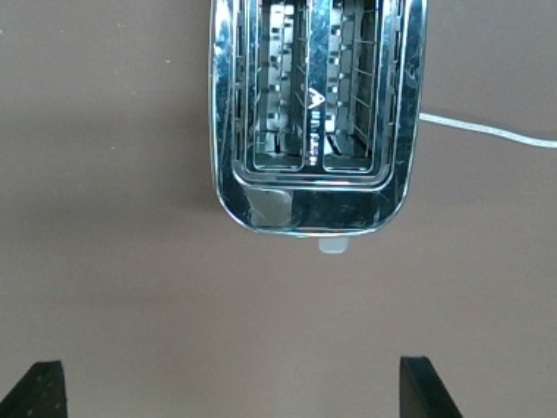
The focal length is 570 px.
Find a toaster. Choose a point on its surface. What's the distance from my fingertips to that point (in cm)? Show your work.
Where the fingertips would meet: at (232, 368), depth ≈ 16.4 cm
Toaster: at (318, 79), depth ≈ 41.1 cm
Ahead = object depth − fingertip depth = 41.1 − 16.4 = 24.7 cm
Right of the fingertips ≈ 4.6 cm
Down from the fingertips ≈ -11.9 cm
Straight-line distance = √(ahead² + right² + down²) = √(24.7² + 4.6² + (-11.9)²) = 27.8 cm
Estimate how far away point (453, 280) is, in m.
0.64
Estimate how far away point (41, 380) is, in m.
0.14
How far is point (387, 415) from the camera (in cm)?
67.5
